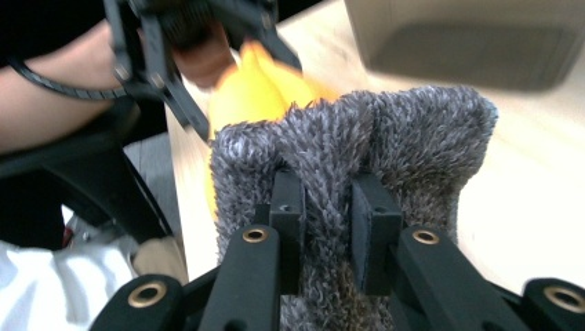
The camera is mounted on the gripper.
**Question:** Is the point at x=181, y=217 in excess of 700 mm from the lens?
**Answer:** no

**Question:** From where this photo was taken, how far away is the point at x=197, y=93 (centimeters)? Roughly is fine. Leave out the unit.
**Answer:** 46

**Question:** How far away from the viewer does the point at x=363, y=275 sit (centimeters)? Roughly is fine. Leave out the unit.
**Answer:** 8

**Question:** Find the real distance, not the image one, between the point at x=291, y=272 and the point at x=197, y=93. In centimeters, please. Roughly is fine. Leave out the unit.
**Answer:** 43

